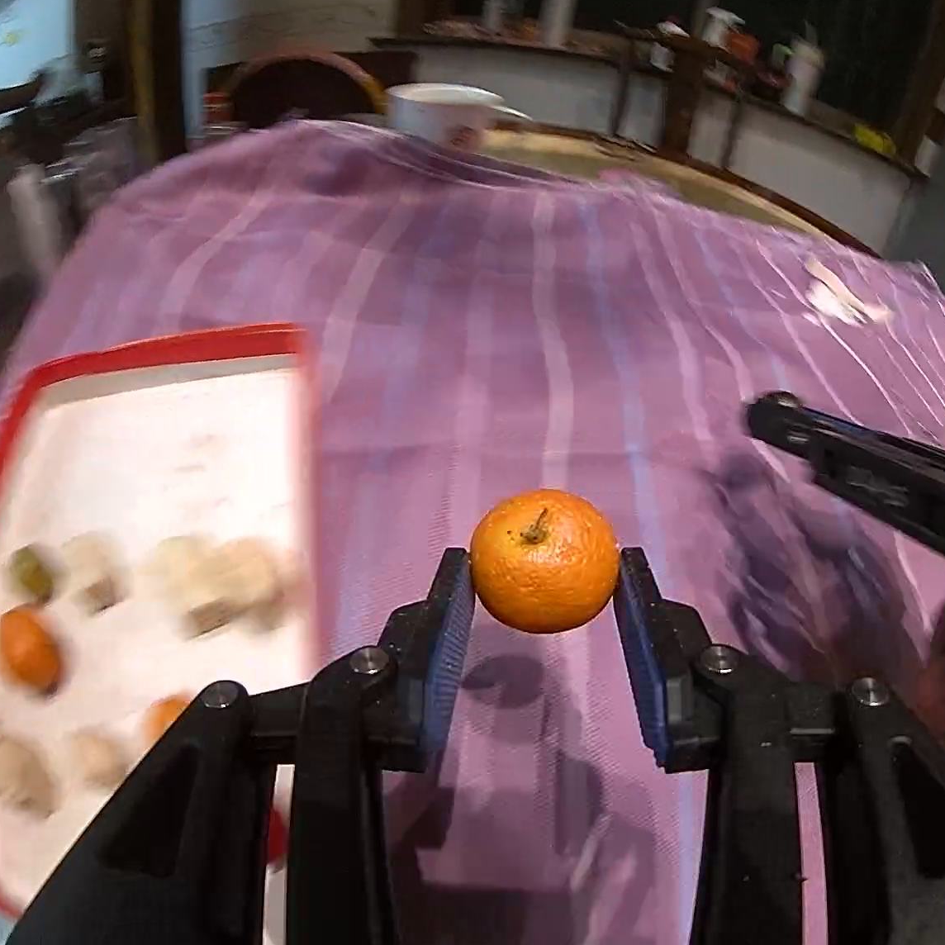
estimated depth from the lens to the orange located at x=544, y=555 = 103 mm
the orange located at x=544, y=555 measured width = 33 mm
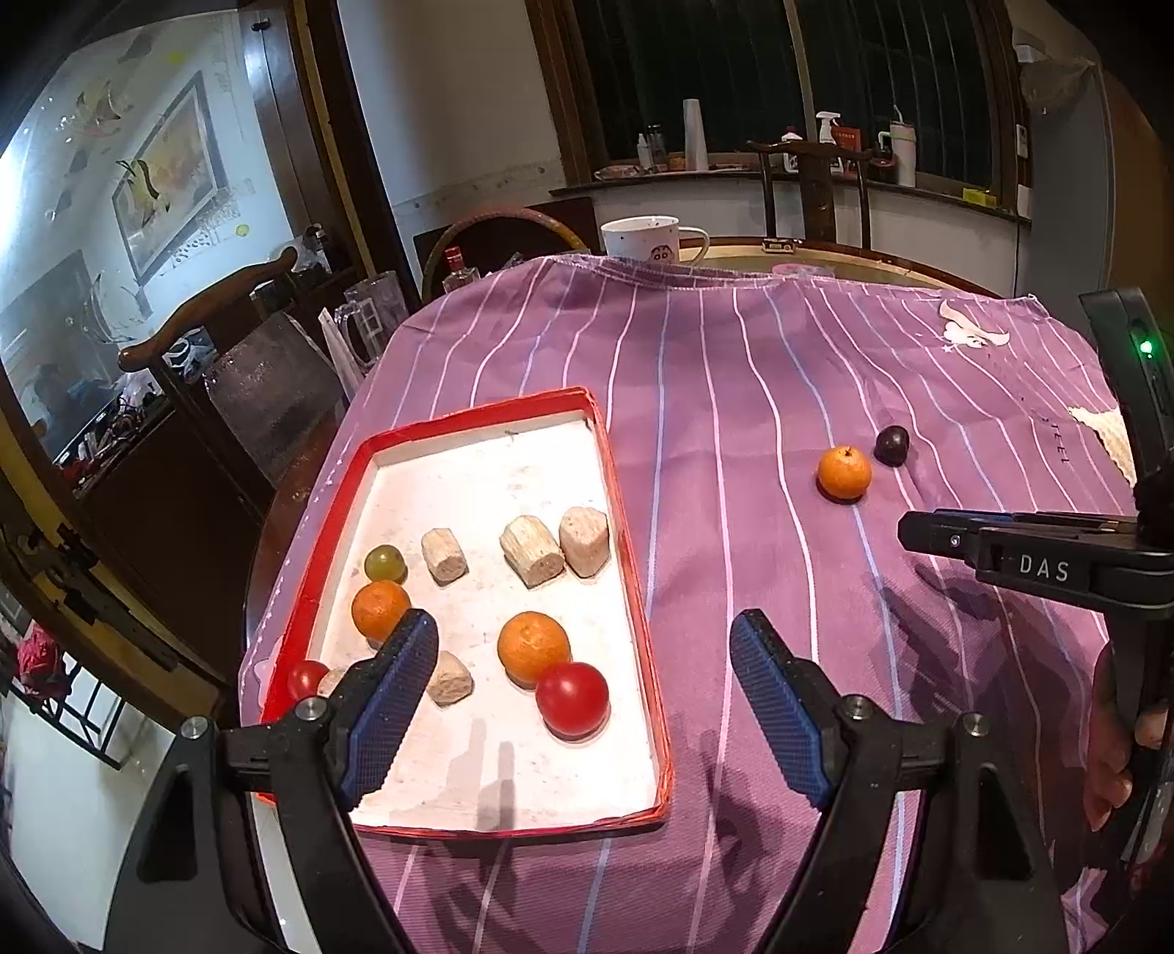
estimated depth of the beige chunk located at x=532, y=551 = 239 mm
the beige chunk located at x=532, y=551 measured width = 29 mm
